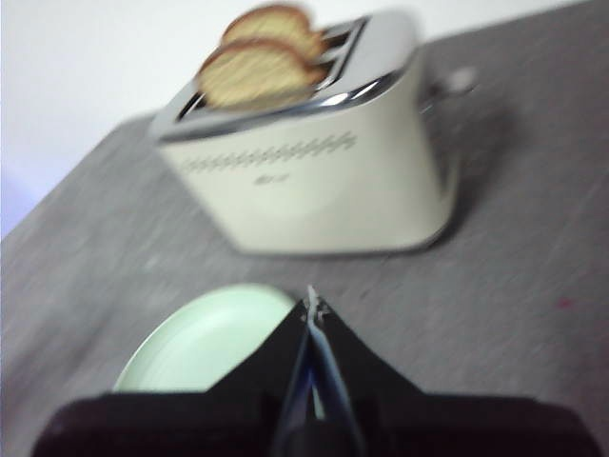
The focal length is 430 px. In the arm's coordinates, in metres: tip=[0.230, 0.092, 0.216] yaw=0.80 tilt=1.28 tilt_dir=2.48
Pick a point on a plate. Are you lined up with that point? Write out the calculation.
Plate: pixel (205, 336)
Spot straight below the gripper: below the image
Error right in the image ≈ -0.184 m
Error up in the image ≈ 0.175 m
Image right, in the arm's axes = (cos(yaw), sin(yaw)) = (cos(0.80), sin(0.80)) = (0.697, 0.717)
Image up, in the arm's axes = (-sin(yaw), cos(yaw)) = (-0.717, 0.697)
Move = error right * image right + error up * image up = -0.184 * (0.697, 0.717) + 0.175 * (-0.717, 0.697) = (-0.254, -0.010) m
New position = tip + move = (0.230, 0.092) + (-0.254, -0.010) = (-0.024, 0.082) m
Distance to move = sqrt((-0.254)^2 + (-0.010)^2) = 0.254 m
Lined up (within 0.02 m)? 0.254 >= 0.02, so no
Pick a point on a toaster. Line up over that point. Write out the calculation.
Toaster: pixel (314, 186)
Spot straight below the gripper: below the image
Error right in the image ≈ -0.029 m
Error up in the image ≈ 0.210 m
Image right, in the arm's axes = (cos(yaw), sin(yaw)) = (cos(0.80), sin(0.80)) = (0.697, 0.717)
Image up, in the arm's axes = (-sin(yaw), cos(yaw)) = (-0.717, 0.697)
Move = error right * image right + error up * image up = -0.029 * (0.697, 0.717) + 0.210 * (-0.717, 0.697) = (-0.171, 0.126) m
New position = tip + move = (0.230, 0.092) + (-0.171, 0.126) = (0.059, 0.218) m
Distance to move = sqrt((-0.171)^2 + 0.126^2) = 0.212 m
Lined up before moving (within 0.02 m)? 0.212 >= 0.02, so no
